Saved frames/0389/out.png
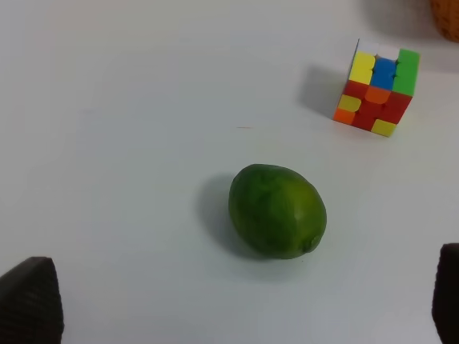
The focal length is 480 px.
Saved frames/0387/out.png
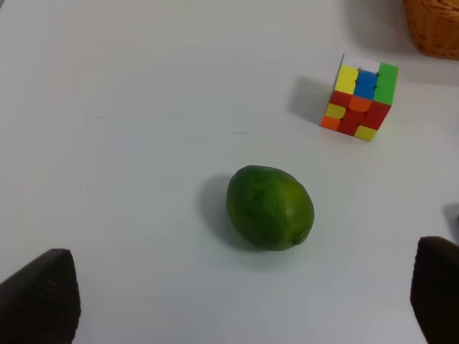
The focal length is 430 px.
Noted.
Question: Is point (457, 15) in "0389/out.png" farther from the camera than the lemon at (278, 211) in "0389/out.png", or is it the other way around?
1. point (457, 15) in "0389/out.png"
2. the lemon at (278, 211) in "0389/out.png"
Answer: 1. point (457, 15) in "0389/out.png"

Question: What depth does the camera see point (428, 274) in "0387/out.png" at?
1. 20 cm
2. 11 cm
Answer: 2. 11 cm

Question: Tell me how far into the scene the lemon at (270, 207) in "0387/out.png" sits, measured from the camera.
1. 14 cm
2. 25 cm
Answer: 2. 25 cm

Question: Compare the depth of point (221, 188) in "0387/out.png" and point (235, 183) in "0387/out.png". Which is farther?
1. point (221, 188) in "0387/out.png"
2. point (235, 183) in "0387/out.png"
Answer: 1. point (221, 188) in "0387/out.png"

